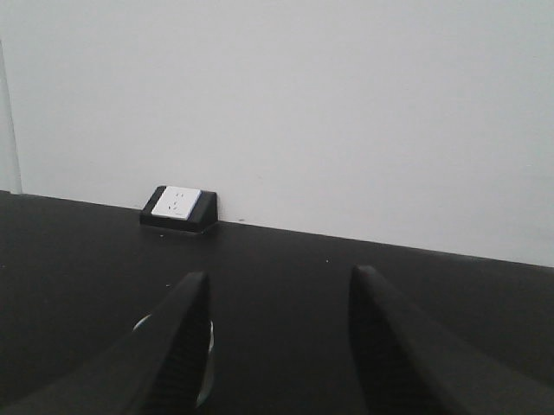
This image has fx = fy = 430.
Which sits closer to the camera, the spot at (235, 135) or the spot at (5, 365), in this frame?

the spot at (5, 365)

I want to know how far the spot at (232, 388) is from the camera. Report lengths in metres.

~0.474m

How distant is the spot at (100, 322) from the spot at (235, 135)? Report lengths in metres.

~0.474m

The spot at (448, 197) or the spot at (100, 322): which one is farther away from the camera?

the spot at (448, 197)

